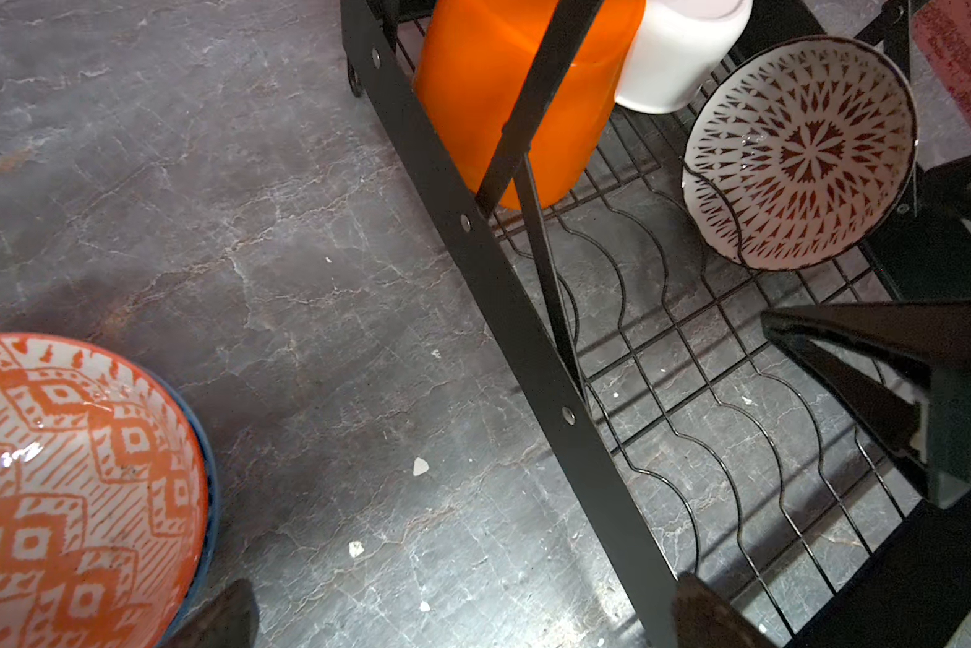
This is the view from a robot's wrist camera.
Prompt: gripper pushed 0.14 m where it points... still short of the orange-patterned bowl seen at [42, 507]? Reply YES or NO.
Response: NO

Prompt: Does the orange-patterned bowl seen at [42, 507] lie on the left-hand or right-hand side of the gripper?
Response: left

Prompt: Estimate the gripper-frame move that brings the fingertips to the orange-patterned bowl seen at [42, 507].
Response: left by 0.165 m; down by 0.035 m; forward by 0.064 m

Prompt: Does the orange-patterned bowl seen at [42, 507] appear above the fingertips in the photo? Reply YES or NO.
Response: YES

